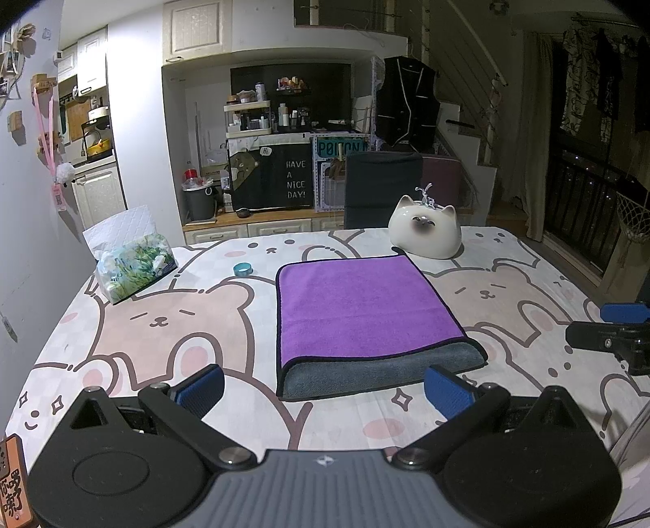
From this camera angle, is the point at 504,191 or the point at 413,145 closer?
the point at 413,145

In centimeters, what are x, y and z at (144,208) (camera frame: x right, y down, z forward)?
(-40.9, -20.0, 58.1)

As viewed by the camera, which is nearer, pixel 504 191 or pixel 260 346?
pixel 260 346

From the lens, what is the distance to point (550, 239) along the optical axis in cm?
243.7

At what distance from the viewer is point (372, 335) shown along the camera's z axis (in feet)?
1.498

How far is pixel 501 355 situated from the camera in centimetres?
41.7

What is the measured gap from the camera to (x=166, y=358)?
415 millimetres

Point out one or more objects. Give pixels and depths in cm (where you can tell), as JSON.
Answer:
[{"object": "small teal ring", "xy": [243, 268]}, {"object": "folded towel", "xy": [366, 309], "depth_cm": 50.9}, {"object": "tabletop", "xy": [163, 337], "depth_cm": 45.1}]

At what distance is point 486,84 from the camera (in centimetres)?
175.1

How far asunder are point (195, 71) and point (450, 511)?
273.2cm

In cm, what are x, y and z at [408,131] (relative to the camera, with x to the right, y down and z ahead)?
(60.6, -119.0, 189.5)

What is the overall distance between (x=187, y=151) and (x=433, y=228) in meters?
2.258

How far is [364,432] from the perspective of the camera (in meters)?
0.329

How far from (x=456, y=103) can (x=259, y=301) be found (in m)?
2.269

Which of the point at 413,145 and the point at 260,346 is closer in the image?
the point at 260,346

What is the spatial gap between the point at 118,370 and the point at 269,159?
6.513 ft

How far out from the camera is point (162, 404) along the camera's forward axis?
0.080m

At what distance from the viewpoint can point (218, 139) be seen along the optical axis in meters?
2.175
